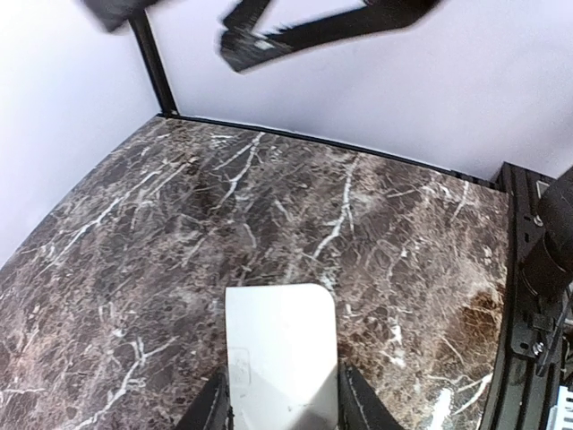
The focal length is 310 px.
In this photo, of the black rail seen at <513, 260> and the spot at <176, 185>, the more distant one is the spot at <176, 185>.
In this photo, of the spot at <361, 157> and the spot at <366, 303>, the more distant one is the spot at <361, 157>.
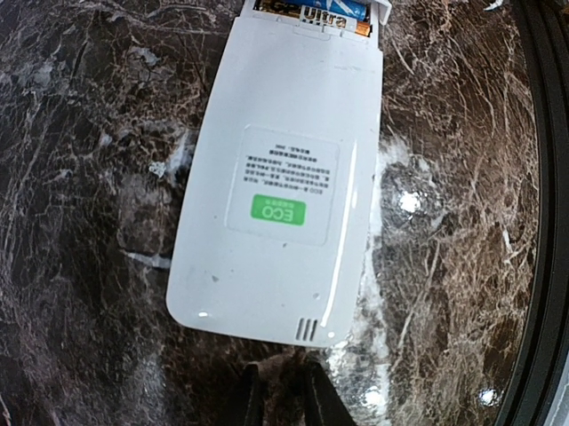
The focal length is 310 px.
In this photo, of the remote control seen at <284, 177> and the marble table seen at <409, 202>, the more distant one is the marble table.
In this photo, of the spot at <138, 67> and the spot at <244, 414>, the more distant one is the spot at <138, 67>.
